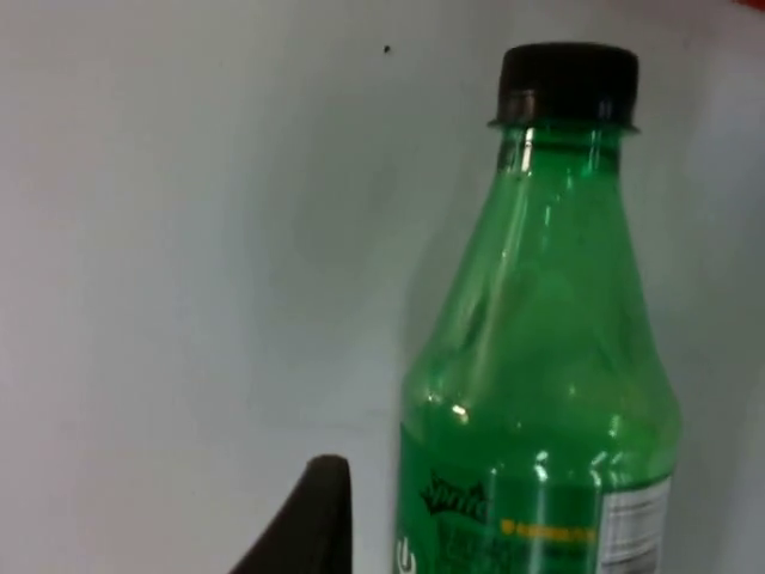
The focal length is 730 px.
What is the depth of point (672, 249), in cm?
19.9
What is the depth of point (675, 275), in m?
0.20
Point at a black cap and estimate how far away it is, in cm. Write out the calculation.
Location: (564, 84)
Endpoints: (499, 81), (638, 88)
Apparent span = √((638 - 499)² + (88 - 81)²) = 139 px
Real span ≈ 3.0 cm
Distance = focal length × real span / apparent span = 730 × 3.0 / 139 = 15.8 cm
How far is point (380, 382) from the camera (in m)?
0.21
